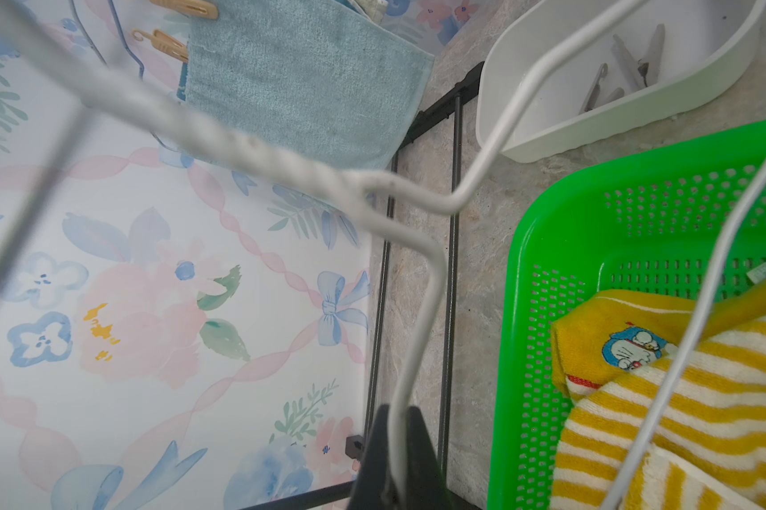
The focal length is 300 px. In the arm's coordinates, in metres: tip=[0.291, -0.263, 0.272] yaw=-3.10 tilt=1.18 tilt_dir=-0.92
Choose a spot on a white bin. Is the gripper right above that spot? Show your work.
White bin: at (587, 133)
Where the gripper would land: (629, 397)
Gap right in the image ≈ 0.000 m
Gap up in the image ≈ 0.224 m
Image right, in the arm's axes = (cos(yaw), sin(yaw)) = (cos(-3.10), sin(-3.10)) = (-0.999, -0.042)
Image up, in the arm's axes = (-sin(yaw), cos(yaw)) = (0.042, -0.999)
Move = gap right × image right + gap up × image up = 0.000 × (-0.999, -0.042) + 0.224 × (0.042, -0.999) = (0.009, -0.224) m
Target = tip + move = (0.291, -0.263) + (0.009, -0.224) = (0.300, -0.487) m
Distance to move = √(0.009² + (-0.224)²) = 0.224 m
Lined up (within 0.02 m)? 0.224 ≥ 0.02, so no
